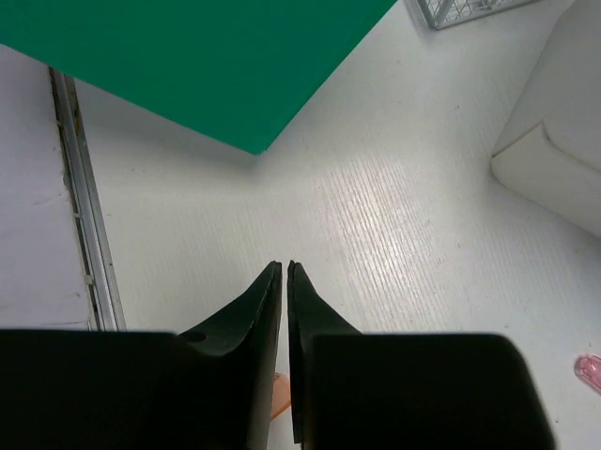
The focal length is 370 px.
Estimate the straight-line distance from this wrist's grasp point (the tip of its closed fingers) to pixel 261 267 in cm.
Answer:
17.6

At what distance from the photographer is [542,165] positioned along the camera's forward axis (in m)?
0.271

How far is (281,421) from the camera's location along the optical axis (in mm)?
65

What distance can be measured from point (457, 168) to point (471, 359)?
1.077ft

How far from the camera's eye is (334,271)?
319 millimetres

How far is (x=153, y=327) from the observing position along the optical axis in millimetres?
318

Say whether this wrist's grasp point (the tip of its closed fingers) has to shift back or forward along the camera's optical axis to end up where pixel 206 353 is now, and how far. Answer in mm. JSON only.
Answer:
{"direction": "back", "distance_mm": 107}

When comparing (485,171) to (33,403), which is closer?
(33,403)

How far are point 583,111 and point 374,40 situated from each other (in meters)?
0.201

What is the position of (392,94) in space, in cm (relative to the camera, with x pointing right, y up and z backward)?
(8.6, 12.7, -34.2)

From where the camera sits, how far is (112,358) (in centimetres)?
3.2

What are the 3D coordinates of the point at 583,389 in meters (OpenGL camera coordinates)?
(0.231, -0.130, -0.297)

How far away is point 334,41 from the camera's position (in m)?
0.214

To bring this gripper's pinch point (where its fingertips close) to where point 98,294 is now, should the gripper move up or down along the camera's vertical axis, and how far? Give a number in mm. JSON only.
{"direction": "down", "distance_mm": 41}

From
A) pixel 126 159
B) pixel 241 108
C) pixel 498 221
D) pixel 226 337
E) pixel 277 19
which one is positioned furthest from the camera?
pixel 126 159

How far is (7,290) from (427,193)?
38.4cm

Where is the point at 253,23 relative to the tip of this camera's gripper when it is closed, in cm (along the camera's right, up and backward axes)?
(-2.1, 13.3, -5.6)

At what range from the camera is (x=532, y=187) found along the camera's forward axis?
30.1 cm

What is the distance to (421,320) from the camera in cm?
31.1

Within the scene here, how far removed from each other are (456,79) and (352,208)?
0.159 m

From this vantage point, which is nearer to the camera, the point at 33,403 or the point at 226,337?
the point at 33,403

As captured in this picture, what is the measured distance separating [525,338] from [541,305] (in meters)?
0.032

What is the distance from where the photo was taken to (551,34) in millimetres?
342

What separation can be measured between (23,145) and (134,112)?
108 mm

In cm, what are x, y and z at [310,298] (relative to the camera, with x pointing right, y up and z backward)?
(0.3, -1.9, -10.4)

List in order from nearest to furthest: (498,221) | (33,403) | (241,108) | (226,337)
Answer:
1. (33,403)
2. (226,337)
3. (241,108)
4. (498,221)

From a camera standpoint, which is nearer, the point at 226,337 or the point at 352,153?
the point at 226,337
